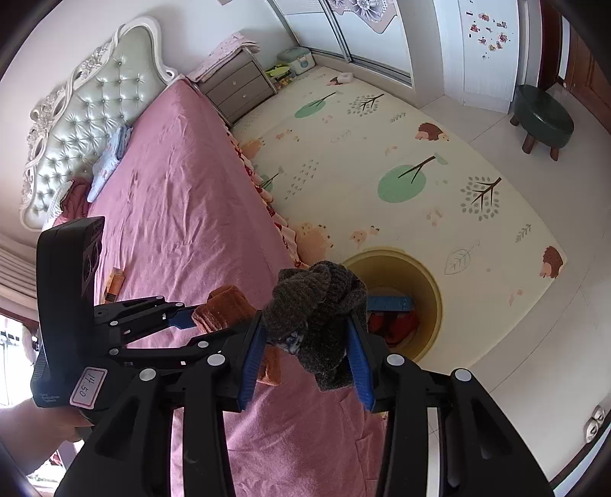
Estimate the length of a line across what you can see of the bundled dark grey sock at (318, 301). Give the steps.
True size ≈ 5.8 cm
Endpoints: (302, 367), (329, 261)
Size in pixels = √((329 − 302)² + (367 − 261)²) = 109 px
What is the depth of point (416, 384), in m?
0.062
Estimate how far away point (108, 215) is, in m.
0.764
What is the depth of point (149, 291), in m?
0.422
